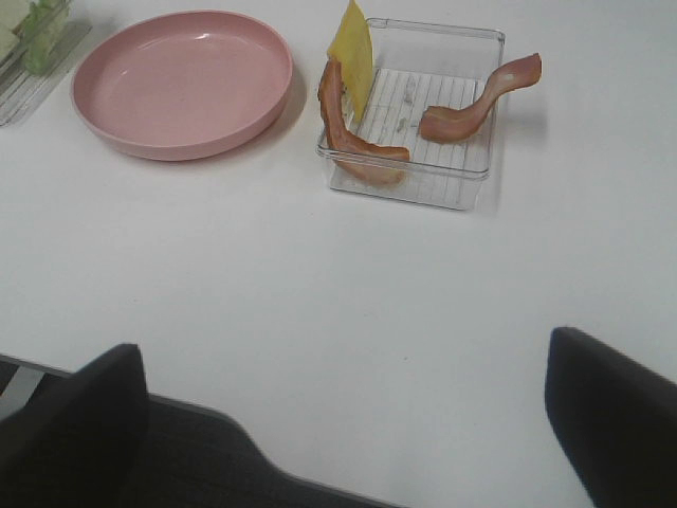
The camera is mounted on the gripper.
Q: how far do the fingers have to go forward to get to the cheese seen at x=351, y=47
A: 37.7cm
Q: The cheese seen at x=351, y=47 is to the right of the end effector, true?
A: Yes
